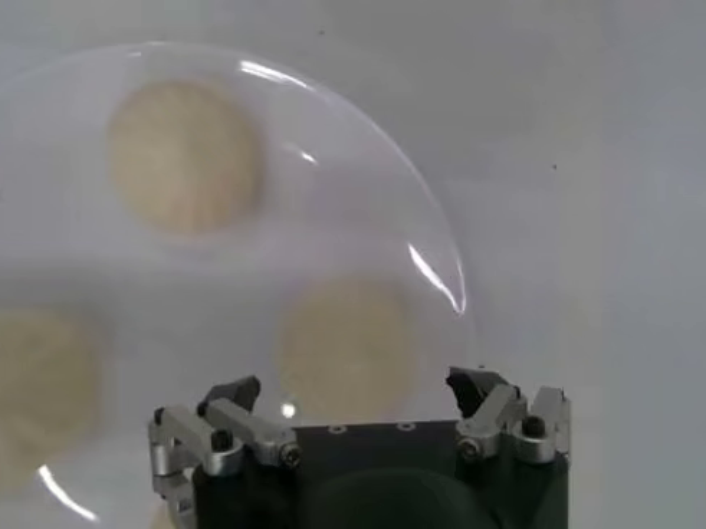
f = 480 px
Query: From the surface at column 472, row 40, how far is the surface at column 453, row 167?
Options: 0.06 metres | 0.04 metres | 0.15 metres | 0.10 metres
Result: 0.10 metres
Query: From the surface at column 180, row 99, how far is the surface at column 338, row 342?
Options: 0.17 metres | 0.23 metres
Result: 0.17 metres
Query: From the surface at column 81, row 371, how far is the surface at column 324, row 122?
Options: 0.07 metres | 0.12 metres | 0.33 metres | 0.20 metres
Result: 0.20 metres
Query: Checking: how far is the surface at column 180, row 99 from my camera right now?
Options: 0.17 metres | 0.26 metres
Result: 0.26 metres
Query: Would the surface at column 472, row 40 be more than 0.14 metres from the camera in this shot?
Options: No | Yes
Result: Yes
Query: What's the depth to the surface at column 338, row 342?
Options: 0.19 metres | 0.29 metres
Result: 0.29 metres
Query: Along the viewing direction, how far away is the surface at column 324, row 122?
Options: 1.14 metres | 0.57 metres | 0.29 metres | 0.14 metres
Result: 0.29 metres
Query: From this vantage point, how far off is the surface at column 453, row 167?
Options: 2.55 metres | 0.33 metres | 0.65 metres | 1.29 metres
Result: 0.33 metres
